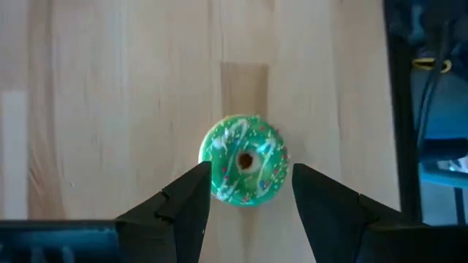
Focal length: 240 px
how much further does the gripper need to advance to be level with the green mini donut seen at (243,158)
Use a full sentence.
The axial distance from the jaws to the green mini donut seen at (243,158) is 1.5 centimeters.

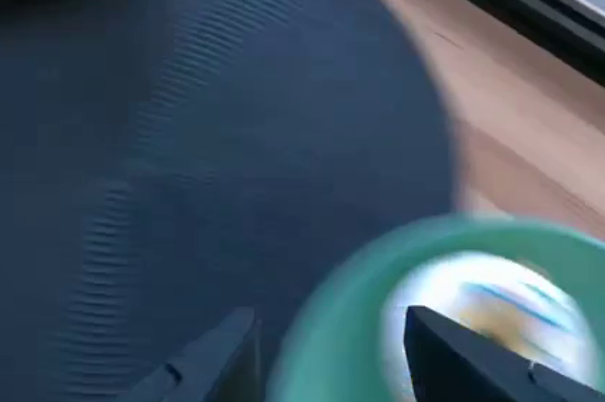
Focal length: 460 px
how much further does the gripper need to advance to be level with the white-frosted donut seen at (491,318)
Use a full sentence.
The axial distance from the jaws to the white-frosted donut seen at (491,318) is 8.0 centimeters.

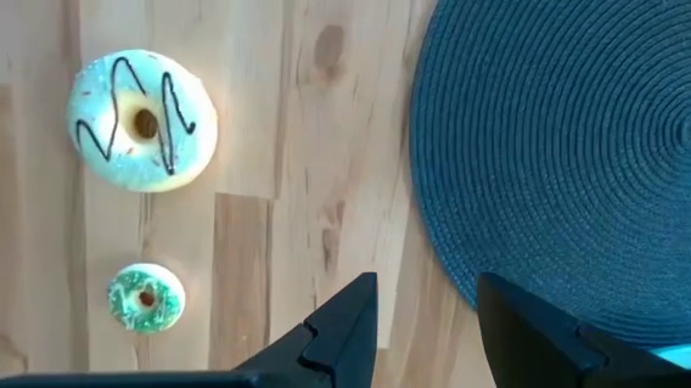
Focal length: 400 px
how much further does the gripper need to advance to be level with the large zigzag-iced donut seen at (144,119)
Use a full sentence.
The axial distance from the jaws to the large zigzag-iced donut seen at (144,119) is 15.1 centimeters.

